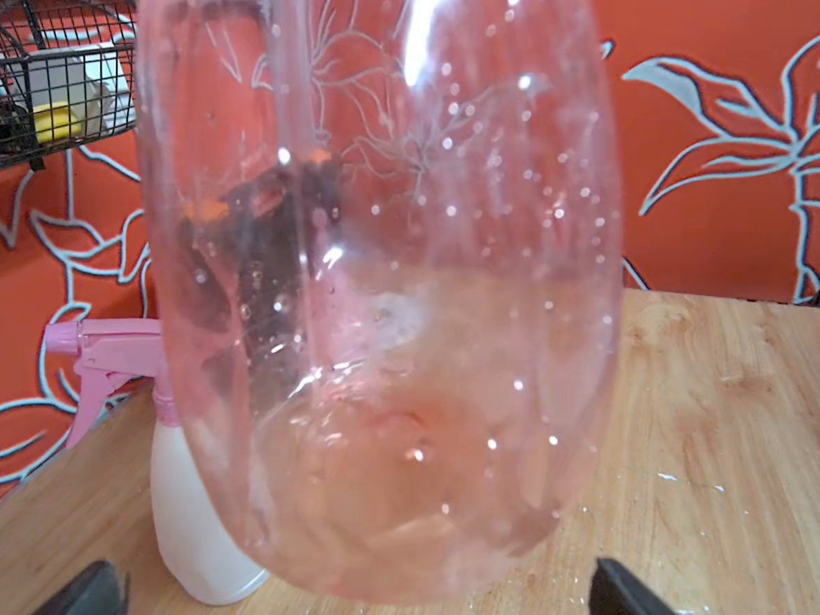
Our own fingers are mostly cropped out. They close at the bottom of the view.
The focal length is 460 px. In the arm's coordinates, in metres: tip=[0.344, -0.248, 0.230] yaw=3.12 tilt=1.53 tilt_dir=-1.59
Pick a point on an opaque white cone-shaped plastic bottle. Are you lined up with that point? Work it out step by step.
Opaque white cone-shaped plastic bottle: pixel (213, 570)
Spot straight below the gripper: below the image
Error right in the image ≈ -0.125 m
Error up in the image ≈ 0.134 m
Image right, in the arm's axes = (cos(yaw), sin(yaw)) = (cos(3.12), sin(3.12)) = (-1.000, 0.022)
Image up, in the arm's axes = (-sin(yaw), cos(yaw)) = (-0.022, -1.000)
Move = error right · image right + error up · image up = -0.125 · (-1.000, 0.022) + 0.134 · (-0.022, -1.000) = (0.122, -0.137) m
Target = tip + move = (0.344, -0.248) + (0.122, -0.137) = (0.466, -0.385) m
Distance to move = √(0.122² + (-0.137)²) = 0.183 m
Lined up (within 0.02 m)? 0.183 ≥ 0.02, so no
